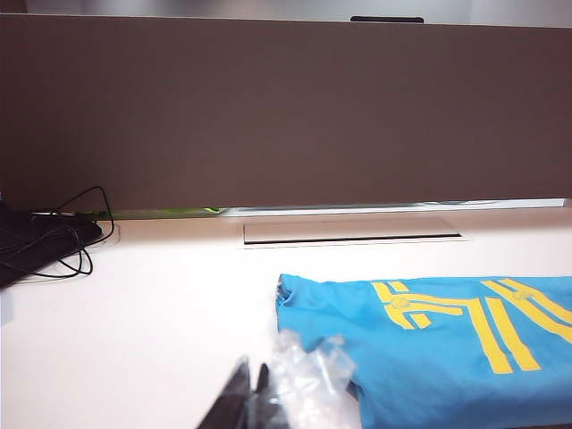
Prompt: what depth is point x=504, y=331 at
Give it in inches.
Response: 16.0 inches

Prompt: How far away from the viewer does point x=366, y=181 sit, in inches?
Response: 30.8 inches

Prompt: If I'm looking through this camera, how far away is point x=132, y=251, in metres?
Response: 0.631 metres

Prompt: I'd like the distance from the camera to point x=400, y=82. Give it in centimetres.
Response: 70.7 centimetres

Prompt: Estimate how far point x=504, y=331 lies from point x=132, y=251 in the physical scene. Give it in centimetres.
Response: 51.5 centimetres

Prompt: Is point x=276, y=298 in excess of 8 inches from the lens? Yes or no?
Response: yes

